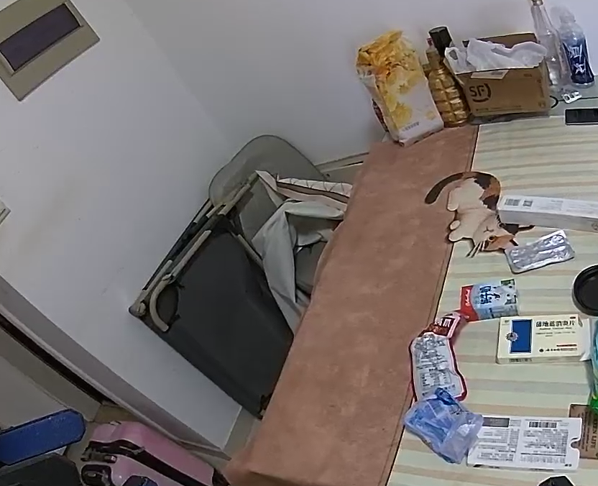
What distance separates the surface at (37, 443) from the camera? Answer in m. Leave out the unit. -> 0.187
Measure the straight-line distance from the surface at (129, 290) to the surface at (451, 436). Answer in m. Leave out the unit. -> 1.099
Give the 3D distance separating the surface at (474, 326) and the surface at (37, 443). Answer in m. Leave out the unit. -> 0.594
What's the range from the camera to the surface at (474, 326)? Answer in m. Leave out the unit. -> 0.621
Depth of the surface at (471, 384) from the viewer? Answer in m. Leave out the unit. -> 0.550
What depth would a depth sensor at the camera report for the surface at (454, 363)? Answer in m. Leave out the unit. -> 0.571
